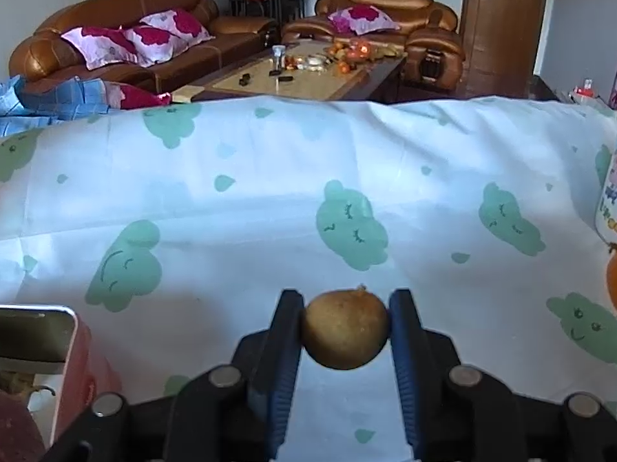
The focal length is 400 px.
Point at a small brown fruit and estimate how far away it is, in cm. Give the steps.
Position in the image: (346, 328)
Endpoints: (339, 289), (351, 370)
Size in the image = sqrt((351 - 339)**2 + (370 - 289)**2) = 82 px
Real size ~ 2.3 cm
Depth = focal length * real size / size in the image = 400 * 2.3 / 82 = 11.2 cm
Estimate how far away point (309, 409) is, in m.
0.154
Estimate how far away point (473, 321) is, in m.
0.201
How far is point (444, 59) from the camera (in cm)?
295.5
